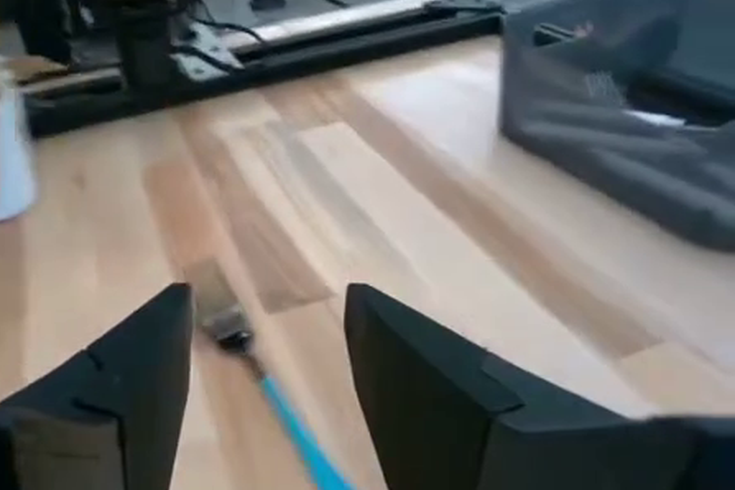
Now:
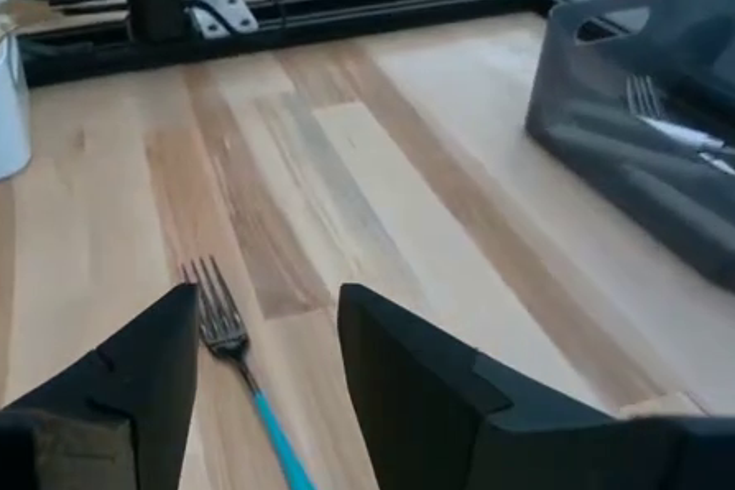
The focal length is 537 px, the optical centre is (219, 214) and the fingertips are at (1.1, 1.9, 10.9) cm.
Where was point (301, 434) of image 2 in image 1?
[310, 411]
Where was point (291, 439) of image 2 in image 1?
[300, 416]
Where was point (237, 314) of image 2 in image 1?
[241, 312]
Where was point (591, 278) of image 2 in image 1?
[577, 251]
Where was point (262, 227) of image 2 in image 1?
[258, 236]
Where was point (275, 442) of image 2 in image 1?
[284, 419]
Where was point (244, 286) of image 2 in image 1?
[245, 288]
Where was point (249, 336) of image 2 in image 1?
[253, 329]
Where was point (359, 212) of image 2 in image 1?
[349, 214]
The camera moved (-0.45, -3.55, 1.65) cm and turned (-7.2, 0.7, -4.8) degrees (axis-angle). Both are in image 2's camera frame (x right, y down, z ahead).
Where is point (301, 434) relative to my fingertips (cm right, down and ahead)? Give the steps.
Match in image 1: (310, 411)
Lens distortion: small
With the camera's turn undone = (310, 411) rotated by (7.2, -0.7, 4.8) degrees = (287, 344)
Disparity in y = 344 − 434 = -90 px
Pixels from centre = 344 − 214 = 130 px
Depth = (focal length × move down − pixels from centre × move ahead) / disparity = (537 × (-3.55) − 130 × 1.65) / (-90) = (-1906.35 − 214.5) / (-90) = -2120.85 / (-90) = 23.6 cm
Right of the camera = (x − centre x) × depth / focal length = (301 − 219) × 23.6 / 537 = 3.6 cm
Down from the camera = (y − centre y) × depth / focal length = (434 − 214) × 23.6 / 537 = 9.7 cm
From the fingertips = (right, down, depth) − fingertips = (3.6, 9.7, 23.6) − (1.1, 1.9, 10.9) = (2.5, 7.8, 12.7) cm
If I closed now, would that point be between the fingertips? no
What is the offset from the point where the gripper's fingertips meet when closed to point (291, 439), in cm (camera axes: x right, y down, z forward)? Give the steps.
Match in image 1: (300, 416)
Lens distortion: small
With the camera's turn undone = (300, 416) rotated by (7.2, -0.7, 4.8) degrees = (277, 347)
Disparity in y = 347 − 439 = -92 px
Pixels from centre = 347 − 214 = 133 px
Depth = (focal length × move down − pixels from centre × move ahead) / disparity = (537 × (-3.55) − 133 × 1.65) / (-92) = (-1906.35 − 219.45) / (-92) = -2125.8 / (-92) = 23.1 cm
Right of the camera = (x − centre x) × depth / focal length = (291 − 219) × 23.1 / 537 = 3.1 cm
Down from the camera = (y − centre y) × depth / focal length = (439 − 214) × 23.1 / 537 = 9.7 cm
From the fingertips = (right, down, depth) − fingertips = (3.1, 9.7, 23.1) − (1.1, 1.9, 10.9) = (2.0, 7.8, 12.2) cm
If I closed now, would that point be between the fingertips? no
